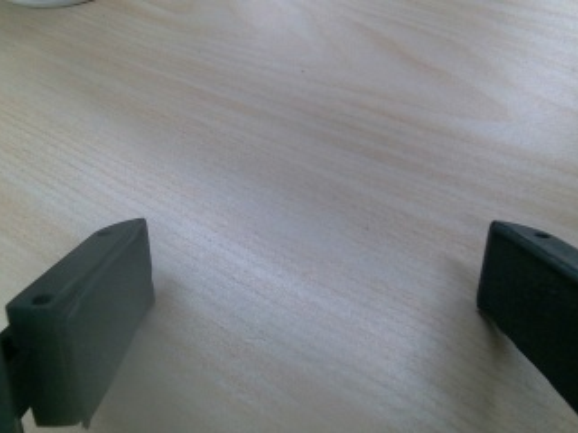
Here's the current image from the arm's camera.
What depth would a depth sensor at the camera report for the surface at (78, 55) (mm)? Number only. 145
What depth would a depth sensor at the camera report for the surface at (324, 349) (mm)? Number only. 97
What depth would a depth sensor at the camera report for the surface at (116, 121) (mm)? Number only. 130
